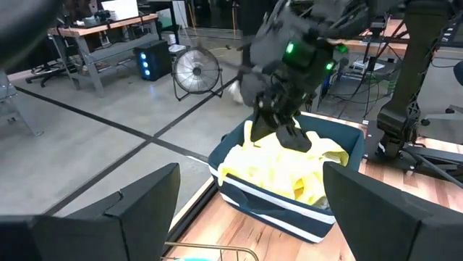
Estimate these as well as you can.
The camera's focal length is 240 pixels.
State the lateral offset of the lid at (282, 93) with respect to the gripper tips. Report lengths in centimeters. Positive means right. Can't see any lid
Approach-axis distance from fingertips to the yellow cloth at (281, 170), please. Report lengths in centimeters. 33.1
